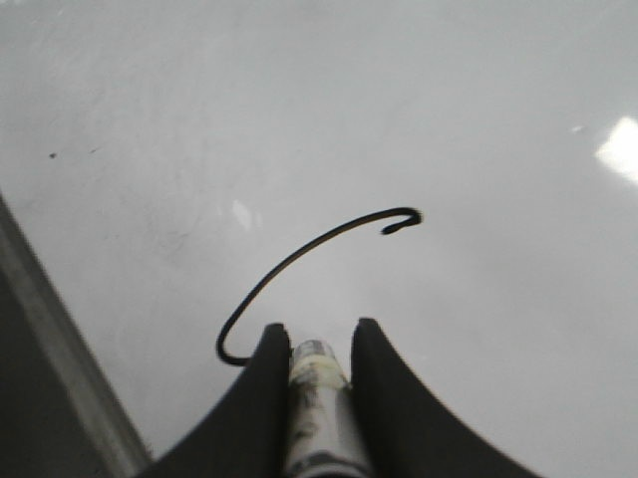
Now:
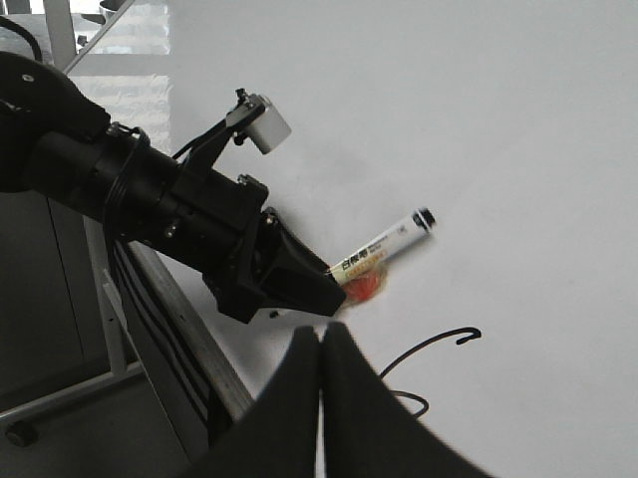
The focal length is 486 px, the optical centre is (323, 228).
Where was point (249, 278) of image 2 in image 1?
moved
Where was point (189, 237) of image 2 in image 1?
moved
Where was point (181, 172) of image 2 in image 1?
moved
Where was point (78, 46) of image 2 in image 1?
out of view
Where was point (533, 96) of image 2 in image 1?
out of view
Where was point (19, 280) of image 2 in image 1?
out of view
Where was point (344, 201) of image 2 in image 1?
out of view
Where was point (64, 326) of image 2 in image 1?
out of view
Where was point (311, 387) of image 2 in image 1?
on the gripper
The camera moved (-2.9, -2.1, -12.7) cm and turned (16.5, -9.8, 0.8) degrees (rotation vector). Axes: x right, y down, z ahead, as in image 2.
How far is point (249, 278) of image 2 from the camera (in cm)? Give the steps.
Same point in image 1: it moved, so can't triangulate
Estimated depth ≈ 28.9 cm
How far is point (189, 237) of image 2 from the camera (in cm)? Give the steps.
Same point in image 1: it moved, so can't triangulate
Estimated depth ≈ 29.9 cm
